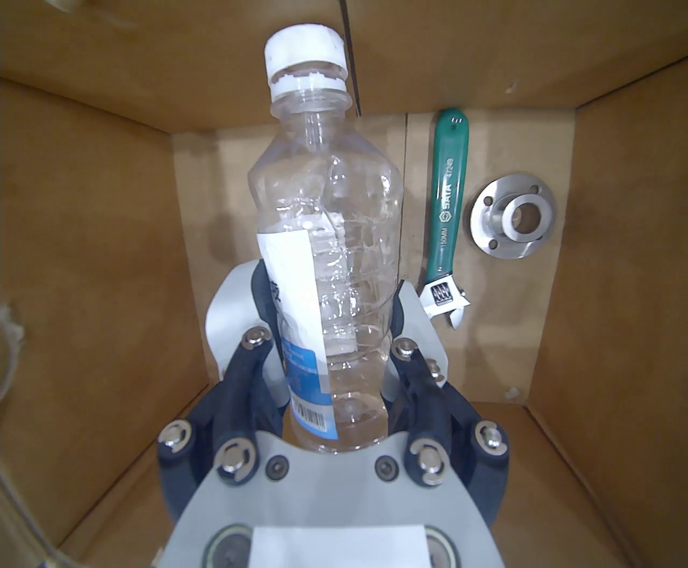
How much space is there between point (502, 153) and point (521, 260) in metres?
0.076

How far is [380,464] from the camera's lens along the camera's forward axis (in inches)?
2.38

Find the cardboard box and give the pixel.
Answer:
(96,241)

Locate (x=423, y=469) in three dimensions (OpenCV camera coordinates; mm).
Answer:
(20, 42, 56)

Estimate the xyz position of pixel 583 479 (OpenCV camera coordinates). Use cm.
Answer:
(15.6, 12.2, 14.4)

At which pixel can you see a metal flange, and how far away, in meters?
[514, 215], 0.175 meters

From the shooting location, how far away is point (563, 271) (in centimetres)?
17.7

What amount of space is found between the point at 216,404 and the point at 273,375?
2.2cm

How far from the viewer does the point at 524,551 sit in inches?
4.65

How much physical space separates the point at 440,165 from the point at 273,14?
126mm

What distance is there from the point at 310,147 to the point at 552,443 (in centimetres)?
24.7

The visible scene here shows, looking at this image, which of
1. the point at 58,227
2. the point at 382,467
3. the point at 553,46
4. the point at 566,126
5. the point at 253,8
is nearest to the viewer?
the point at 382,467

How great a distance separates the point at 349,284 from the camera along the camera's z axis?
9.9 cm

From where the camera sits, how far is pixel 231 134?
0.626ft

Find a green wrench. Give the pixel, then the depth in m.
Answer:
[445, 204], 0.172 m

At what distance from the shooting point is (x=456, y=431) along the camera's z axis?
7.5cm

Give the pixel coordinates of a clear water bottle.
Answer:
(327, 204)

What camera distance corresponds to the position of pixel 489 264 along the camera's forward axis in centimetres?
18.7

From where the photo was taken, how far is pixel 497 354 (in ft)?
0.667

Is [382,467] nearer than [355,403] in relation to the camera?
Yes

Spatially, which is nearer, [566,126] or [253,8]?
[253,8]
